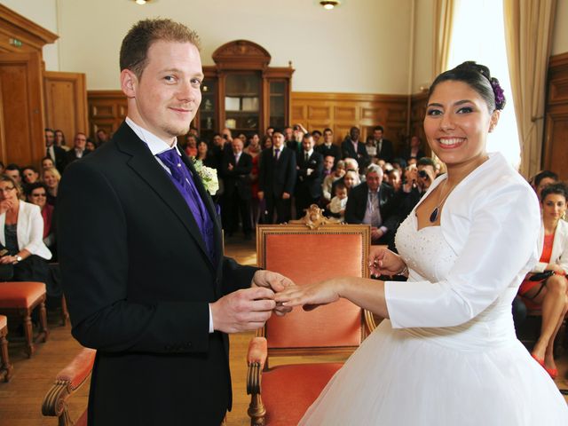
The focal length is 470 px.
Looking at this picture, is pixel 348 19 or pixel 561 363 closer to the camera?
pixel 561 363

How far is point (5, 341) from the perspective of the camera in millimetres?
3100

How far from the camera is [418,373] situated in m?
1.48

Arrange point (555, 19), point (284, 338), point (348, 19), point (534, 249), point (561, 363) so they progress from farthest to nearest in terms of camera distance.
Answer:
point (348, 19)
point (555, 19)
point (561, 363)
point (284, 338)
point (534, 249)

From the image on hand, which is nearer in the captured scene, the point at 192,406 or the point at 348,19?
the point at 192,406

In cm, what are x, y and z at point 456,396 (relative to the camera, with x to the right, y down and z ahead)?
(51, 54, 139)

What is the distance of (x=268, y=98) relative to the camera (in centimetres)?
964

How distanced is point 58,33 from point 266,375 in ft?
32.5

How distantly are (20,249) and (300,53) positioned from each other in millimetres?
7619

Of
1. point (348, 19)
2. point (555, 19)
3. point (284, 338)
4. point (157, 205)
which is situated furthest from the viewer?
point (348, 19)

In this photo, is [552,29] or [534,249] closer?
[534,249]

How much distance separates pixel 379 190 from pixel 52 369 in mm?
3444

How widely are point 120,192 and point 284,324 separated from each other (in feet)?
5.03

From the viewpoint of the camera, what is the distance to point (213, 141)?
28.3ft

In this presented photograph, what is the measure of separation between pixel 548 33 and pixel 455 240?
206 inches

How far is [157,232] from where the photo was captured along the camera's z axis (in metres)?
1.11

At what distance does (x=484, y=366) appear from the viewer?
4.65ft

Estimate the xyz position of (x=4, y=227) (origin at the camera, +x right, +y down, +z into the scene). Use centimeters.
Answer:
(-235, 12, 398)

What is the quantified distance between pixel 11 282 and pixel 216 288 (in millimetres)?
3129

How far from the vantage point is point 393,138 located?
10.5 metres

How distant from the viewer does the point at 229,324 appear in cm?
111

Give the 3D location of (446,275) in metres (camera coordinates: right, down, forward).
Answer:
(0.48, 0.18, 1.39)

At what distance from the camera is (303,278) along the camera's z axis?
7.95 feet
